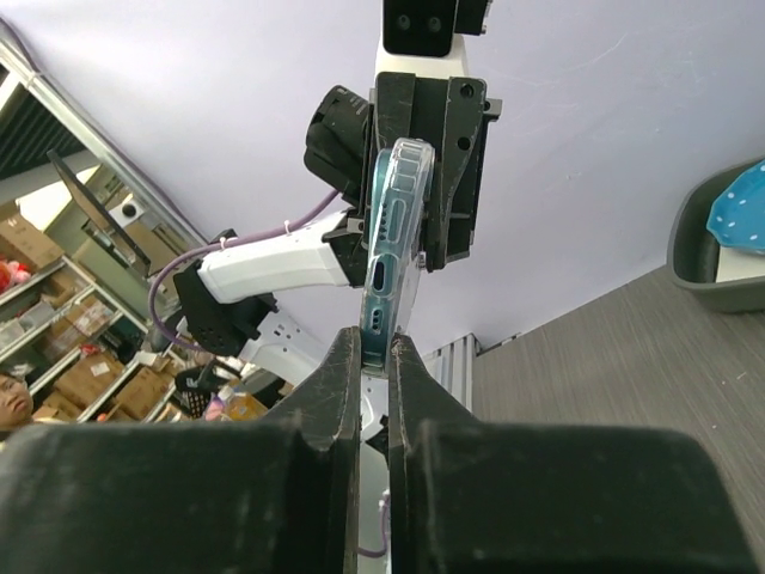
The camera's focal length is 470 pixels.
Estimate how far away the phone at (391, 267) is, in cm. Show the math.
Physical size ≈ 6.7 cm
Edge pixels: (378, 375), (407, 139)
Size in the image = √((407 − 378)² + (375 − 139)²) = 238 px
Distance from the camera = focal length × physical size ÷ size in the image = 470 × 6.7 ÷ 238 = 13.2 cm
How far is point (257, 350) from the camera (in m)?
0.547
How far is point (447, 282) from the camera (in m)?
0.847
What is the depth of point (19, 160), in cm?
375.9
